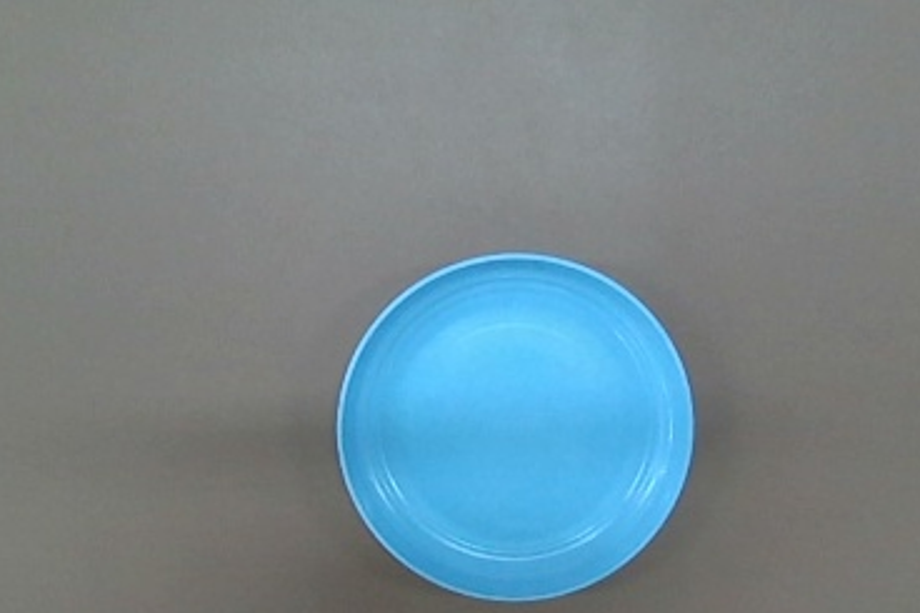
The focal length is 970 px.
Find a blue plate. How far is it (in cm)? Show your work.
Pixel: (513, 401)
Edges: (338, 427), (691, 427)
Size in the image = 691 - 338 = 353 px
True size ≈ 19.6 cm
Distance from the camera = focal length * true size / size in the image = 970 * 19.6 / 353 = 53.9 cm
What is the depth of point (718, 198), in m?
0.533
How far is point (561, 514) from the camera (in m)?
0.567
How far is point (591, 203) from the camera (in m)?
0.534
